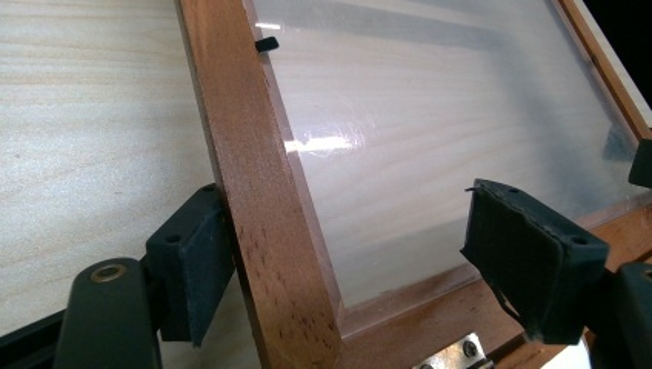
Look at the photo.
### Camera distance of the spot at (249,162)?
8.1 centimeters

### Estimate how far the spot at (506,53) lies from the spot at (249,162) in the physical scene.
27.4 centimeters

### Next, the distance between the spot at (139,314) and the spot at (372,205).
11.1 centimeters

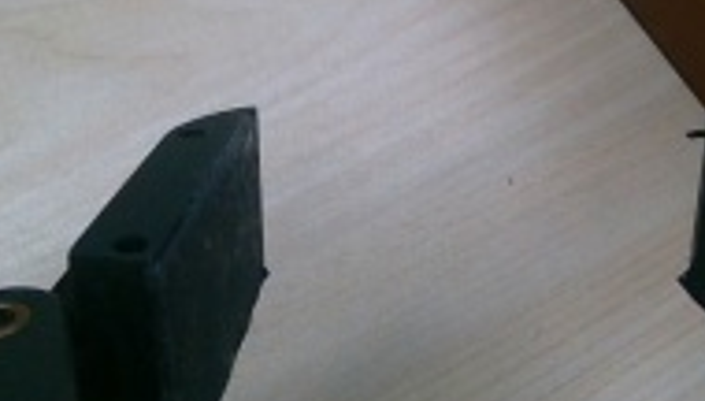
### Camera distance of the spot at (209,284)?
8.1 centimeters

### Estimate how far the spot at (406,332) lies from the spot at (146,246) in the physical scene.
6.8 centimeters

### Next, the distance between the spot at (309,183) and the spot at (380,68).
2.9 centimeters

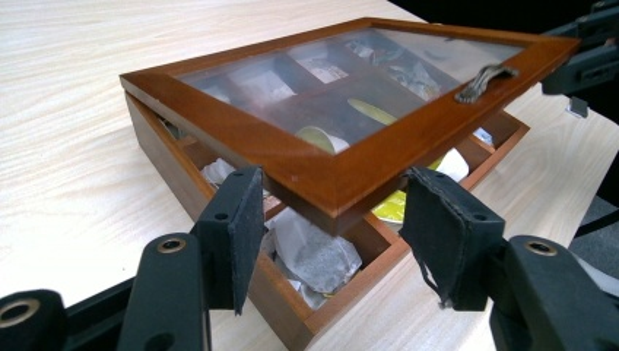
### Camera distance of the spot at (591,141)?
37.5 centimeters

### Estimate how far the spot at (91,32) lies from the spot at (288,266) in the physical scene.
34.6 centimeters

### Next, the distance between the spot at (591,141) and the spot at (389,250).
37.5 centimeters

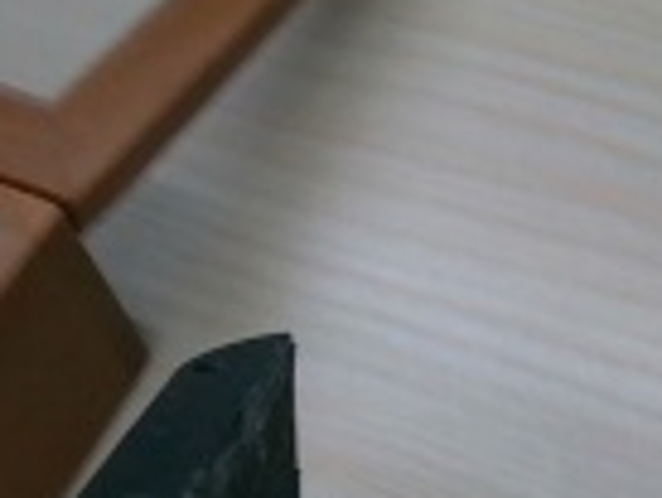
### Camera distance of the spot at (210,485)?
7.5 centimeters

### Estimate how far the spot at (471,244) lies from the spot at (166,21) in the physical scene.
7.6 centimeters

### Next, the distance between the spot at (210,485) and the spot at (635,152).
18.2 centimeters

